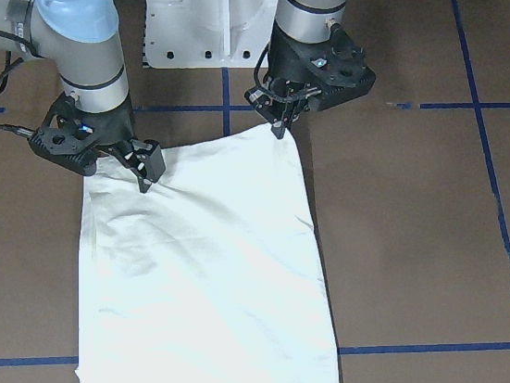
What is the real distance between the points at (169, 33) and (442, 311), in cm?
61.6
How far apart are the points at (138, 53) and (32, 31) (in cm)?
37.6
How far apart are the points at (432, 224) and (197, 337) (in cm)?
37.5
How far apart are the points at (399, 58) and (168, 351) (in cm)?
61.9
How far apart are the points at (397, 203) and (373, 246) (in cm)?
8.0
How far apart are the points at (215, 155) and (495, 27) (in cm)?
55.2
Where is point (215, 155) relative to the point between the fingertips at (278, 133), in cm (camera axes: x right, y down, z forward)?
-9.0, 2.8, 2.0
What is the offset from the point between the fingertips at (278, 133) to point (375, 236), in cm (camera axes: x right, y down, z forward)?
14.0, 14.3, 2.3
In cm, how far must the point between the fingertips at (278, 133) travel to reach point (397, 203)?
20.5
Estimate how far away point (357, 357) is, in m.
0.839
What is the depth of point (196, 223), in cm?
89.3
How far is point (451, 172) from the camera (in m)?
0.968
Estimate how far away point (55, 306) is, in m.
0.851
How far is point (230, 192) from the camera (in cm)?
91.2
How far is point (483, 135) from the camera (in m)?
1.004
